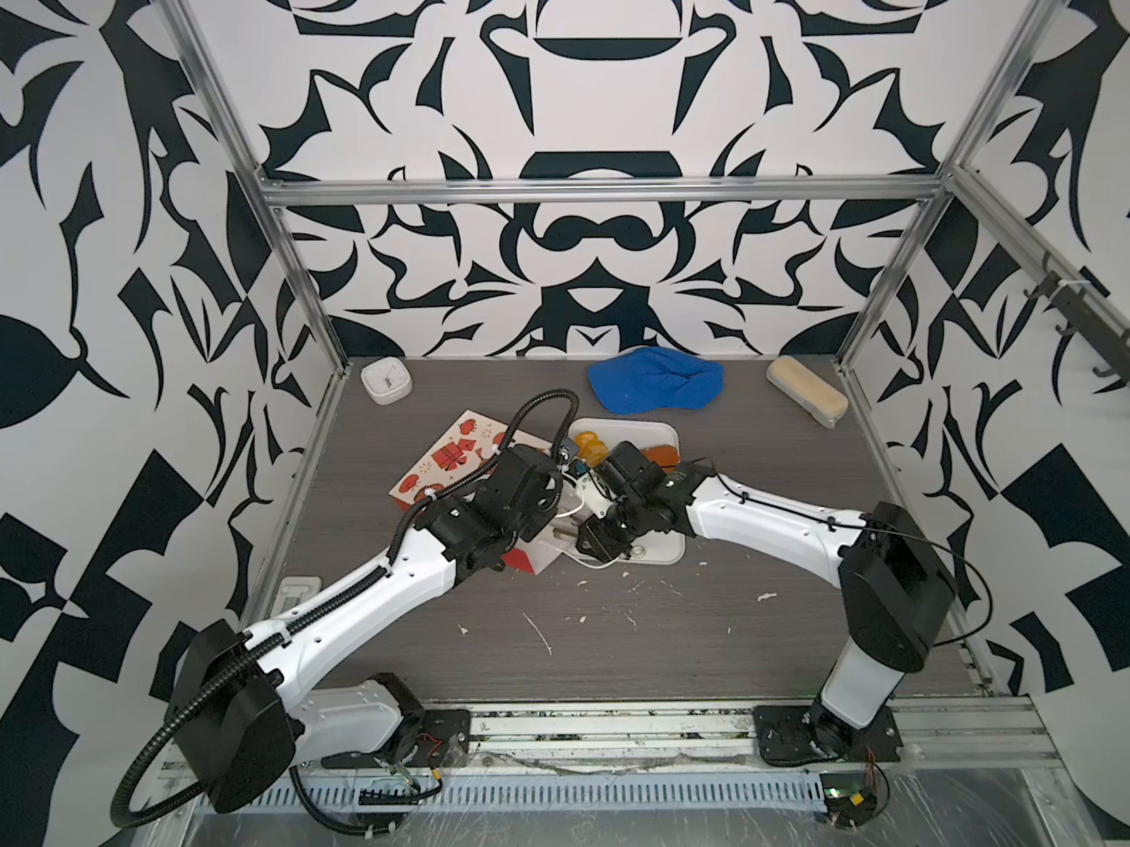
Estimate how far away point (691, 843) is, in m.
0.68
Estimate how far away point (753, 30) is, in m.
0.78
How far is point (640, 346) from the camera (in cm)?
124.6
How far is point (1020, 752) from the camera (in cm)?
74.1
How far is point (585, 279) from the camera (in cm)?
111.5
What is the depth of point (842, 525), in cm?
50.4
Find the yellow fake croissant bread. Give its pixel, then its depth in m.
(589, 443), 1.027 m
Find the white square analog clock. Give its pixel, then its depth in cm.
(388, 381), 114.3 cm
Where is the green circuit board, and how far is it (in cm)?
(850, 797), 71.0 cm
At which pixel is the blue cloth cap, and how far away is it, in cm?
(650, 377), 115.0 cm
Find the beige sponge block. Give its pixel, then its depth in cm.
(828, 406), 111.4 cm
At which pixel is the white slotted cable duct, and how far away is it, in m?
(671, 790), 0.715 m
